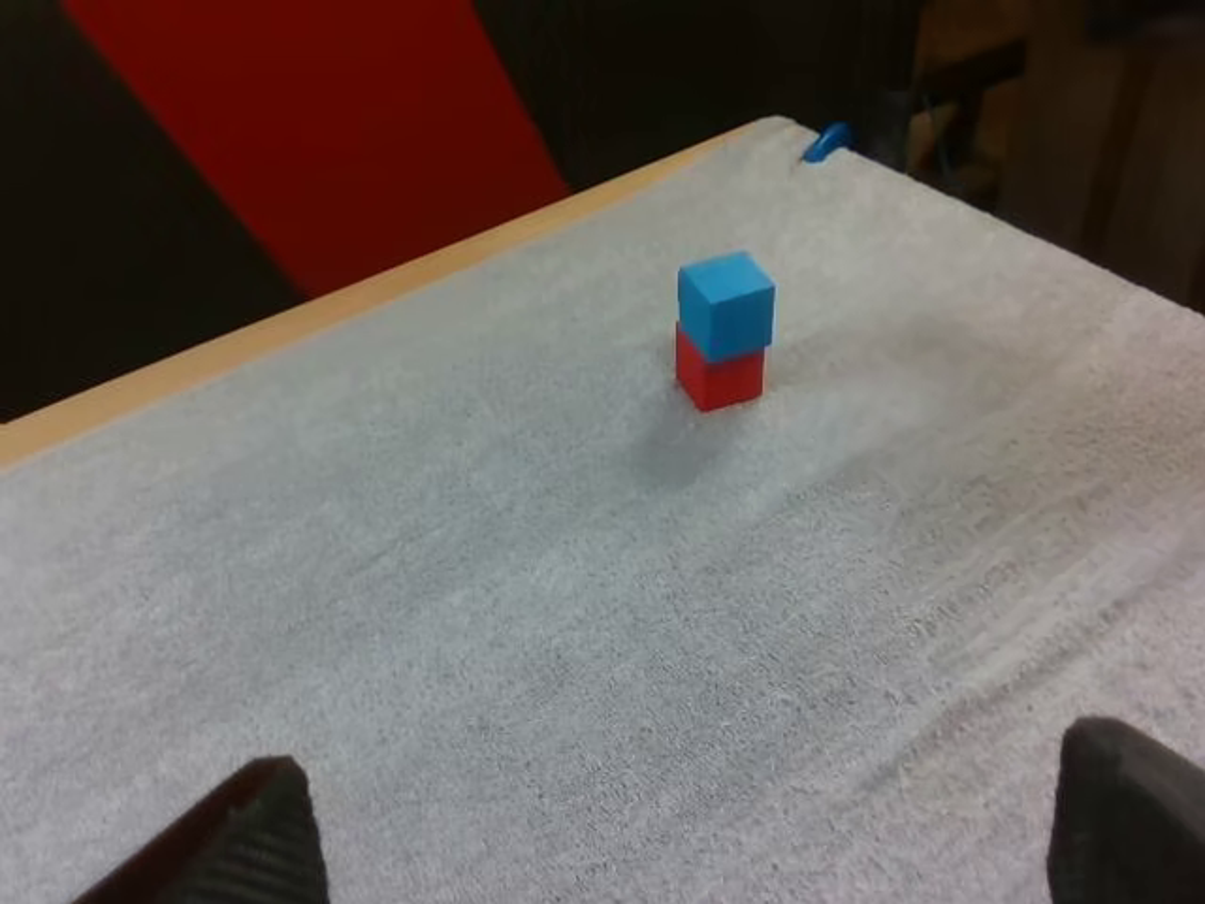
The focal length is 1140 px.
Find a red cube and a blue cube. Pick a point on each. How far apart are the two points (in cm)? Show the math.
Red cube: pixel (722, 385), depth ≈ 64.5 cm
Blue cube: pixel (725, 292), depth ≈ 60.7 cm
Gap in the image plane ≈ 4.6 cm
Depth gap = 64.5 - 60.7 = 3.8 cm
Straight-line distance = sqrt(gap in the image plane^2 + depth gap^2) = sqrt(4.6^2 + 3.8^2) = 6.0 cm
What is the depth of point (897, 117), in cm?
112.4
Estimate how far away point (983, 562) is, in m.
0.561
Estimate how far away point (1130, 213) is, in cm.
143.4
